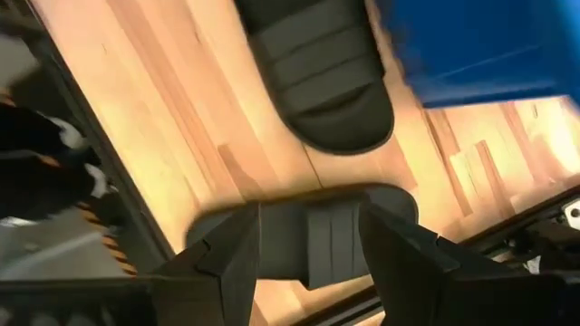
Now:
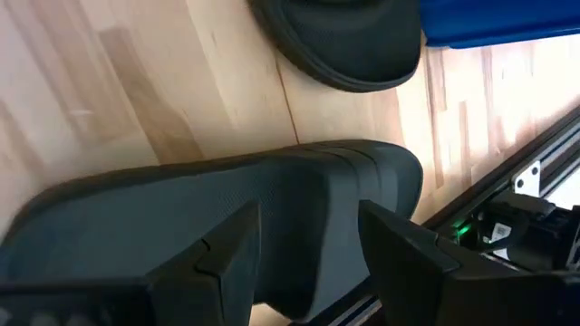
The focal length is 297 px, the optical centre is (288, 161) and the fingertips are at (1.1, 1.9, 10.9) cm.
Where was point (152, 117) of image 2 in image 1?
[240, 181]
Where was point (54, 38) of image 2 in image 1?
[202, 152]
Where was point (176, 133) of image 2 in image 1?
[252, 187]
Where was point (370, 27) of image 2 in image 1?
[352, 116]
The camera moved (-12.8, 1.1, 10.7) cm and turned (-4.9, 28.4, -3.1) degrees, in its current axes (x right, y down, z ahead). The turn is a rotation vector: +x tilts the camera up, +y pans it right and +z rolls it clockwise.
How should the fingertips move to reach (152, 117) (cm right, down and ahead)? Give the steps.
Match in image 1: (240, 181)
Lens distortion: small
Without the rotation = (240, 181) rotated by (4.9, -28.4, 3.1) degrees = (59, 149)
Shift in x = 59 - 152 = -93 px
Pixels from centre = 59 - 288 = -229 px
Depth = (focal length × move right - pixels from centre × move ahead) / shift = (297 × (-12.8) - (-229) × 10.7) / (-93) = (-3801.6 - (-2450.3)) / (-93) = -1351.3 / (-93) = 14.5 cm
Right of the camera = (x - centre x) × depth / focal length = (152 - 288) × 14.5 / 297 = -6.6 cm
Down from the camera = (y - centre y) × depth / focal length = (117 - 161) × 14.5 / 297 = -2.1 cm
Offset = (right, down, depth) - fingertips = (-6.6, -2.1, 14.5) - (1.1, 1.9, 10.9) = (-7.7, -4.0, 3.6) cm
Would closing now pinch that exact spot? no
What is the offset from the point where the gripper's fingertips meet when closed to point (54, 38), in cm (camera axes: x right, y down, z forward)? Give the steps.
Match in image 1: (202, 152)
Lens distortion: small
Without the rotation = (202, 152) rotated by (4.9, -28.4, 3.1) degrees = (-4, 107)
Shift in y = 107 - 38 = 69 px
Pixels from centre = 107 - 161 = -54 px
Depth = (focal length × move down - pixels from centre × move ahead) / shift = (297 × 1.1 - (-54) × 10.7) / 69 = (326.7 - (-577.8)) / 69 = 904.5 / 69 = 13.1 cm
Right of the camera ≈ -10.5 cm
Down from the camera ≈ -5.5 cm
Offset = (right, down, depth) - fingertips = (-10.5, -5.5, 13.1) - (1.1, 1.9, 10.9) = (-11.6, -7.4, 2.2) cm
Would closing now pinch that exact spot? no
